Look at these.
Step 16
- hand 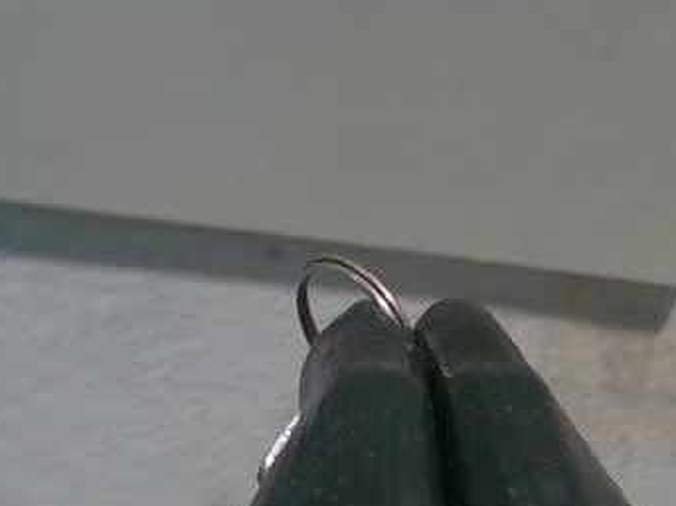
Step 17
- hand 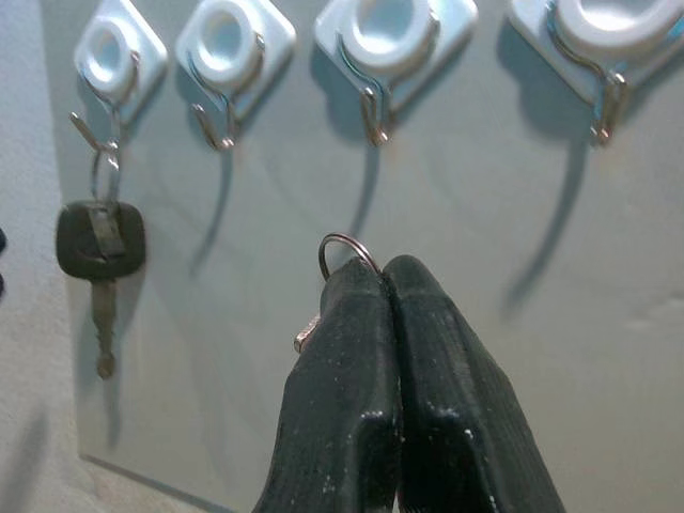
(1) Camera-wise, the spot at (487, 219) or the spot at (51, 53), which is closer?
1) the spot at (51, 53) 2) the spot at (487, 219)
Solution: 2)
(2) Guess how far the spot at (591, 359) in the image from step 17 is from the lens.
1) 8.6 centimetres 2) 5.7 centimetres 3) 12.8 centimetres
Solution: 3)
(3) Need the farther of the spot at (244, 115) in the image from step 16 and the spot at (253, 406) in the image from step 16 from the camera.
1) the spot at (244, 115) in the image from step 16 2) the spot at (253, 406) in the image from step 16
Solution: 2)
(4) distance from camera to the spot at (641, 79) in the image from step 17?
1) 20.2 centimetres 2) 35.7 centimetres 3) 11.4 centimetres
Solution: 3)
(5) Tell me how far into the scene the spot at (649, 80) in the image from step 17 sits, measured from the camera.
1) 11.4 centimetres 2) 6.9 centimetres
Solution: 1)
